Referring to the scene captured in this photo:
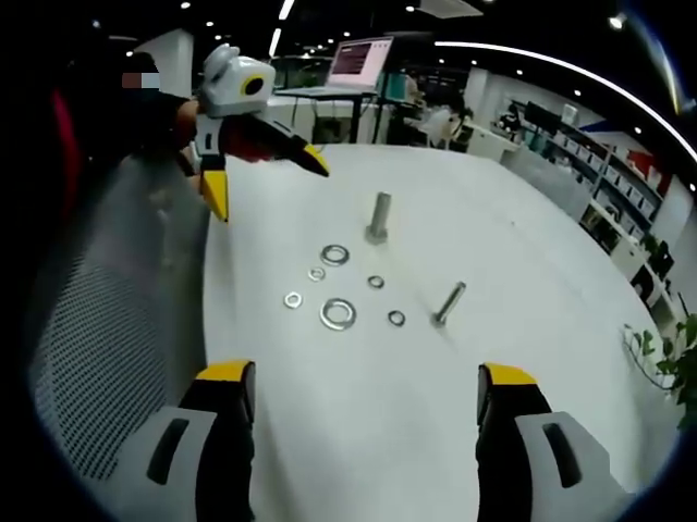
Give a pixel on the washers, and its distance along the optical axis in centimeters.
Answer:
[339,313], 22.5 centimeters

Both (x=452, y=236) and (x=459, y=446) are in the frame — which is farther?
(x=452, y=236)

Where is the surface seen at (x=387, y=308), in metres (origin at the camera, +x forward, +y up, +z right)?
(0.237, -0.043, 0.032)

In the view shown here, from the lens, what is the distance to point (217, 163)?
0.535 feet

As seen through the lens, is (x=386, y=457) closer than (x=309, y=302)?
Yes

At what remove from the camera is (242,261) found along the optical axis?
25.7cm

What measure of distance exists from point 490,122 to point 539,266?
4.595 m

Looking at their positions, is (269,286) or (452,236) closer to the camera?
(269,286)

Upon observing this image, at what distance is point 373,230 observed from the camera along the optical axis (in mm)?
301

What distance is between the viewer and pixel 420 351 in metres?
0.204

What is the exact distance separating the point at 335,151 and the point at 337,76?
506 mm

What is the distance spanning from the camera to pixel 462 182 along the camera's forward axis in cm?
56.3

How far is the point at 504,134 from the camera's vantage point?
3045 millimetres

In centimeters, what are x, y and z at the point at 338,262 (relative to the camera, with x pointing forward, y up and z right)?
(27.6, 0.5, -2.2)

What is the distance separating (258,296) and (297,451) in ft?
0.514

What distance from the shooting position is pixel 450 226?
37.4 centimetres

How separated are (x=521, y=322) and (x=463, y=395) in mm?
142

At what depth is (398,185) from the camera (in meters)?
0.465
